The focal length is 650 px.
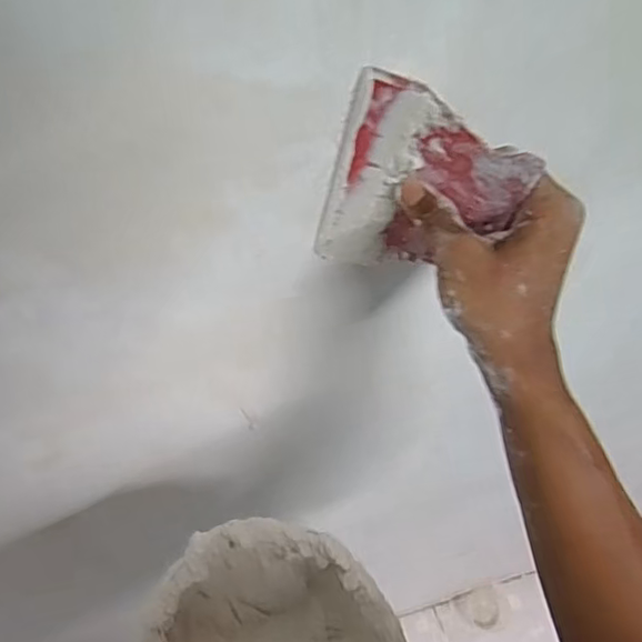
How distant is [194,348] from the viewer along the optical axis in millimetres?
462

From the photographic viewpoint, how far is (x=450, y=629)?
1297mm

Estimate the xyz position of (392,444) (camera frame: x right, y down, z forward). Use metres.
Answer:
(0.150, 0.267, 1.382)

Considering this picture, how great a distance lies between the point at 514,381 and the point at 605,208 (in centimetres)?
107.6

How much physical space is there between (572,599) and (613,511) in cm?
5.8

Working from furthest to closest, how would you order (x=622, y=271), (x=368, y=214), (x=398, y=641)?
(x=622, y=271)
(x=398, y=641)
(x=368, y=214)

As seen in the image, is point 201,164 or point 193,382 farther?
point 193,382

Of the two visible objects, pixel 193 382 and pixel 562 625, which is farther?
pixel 193 382

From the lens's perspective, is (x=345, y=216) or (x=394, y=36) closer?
(x=394, y=36)

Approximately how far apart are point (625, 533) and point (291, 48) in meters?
0.30

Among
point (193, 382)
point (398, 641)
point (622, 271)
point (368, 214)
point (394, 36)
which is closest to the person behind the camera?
point (394, 36)

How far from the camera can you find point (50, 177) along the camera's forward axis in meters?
0.31

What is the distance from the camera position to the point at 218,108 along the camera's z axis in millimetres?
322

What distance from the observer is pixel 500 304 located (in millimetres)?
334

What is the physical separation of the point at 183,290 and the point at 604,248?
112.8 centimetres

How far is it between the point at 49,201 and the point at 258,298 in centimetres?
15.2

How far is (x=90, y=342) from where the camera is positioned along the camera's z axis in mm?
418

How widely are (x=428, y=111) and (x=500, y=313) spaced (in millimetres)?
108

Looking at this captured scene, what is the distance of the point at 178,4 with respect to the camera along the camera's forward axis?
28.0 centimetres

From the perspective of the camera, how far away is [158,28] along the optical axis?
283 mm

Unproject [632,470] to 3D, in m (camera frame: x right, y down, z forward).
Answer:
(0.703, 0.342, 1.481)

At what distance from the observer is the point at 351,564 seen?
470mm

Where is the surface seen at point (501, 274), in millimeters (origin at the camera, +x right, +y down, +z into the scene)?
(90, -22, 332)
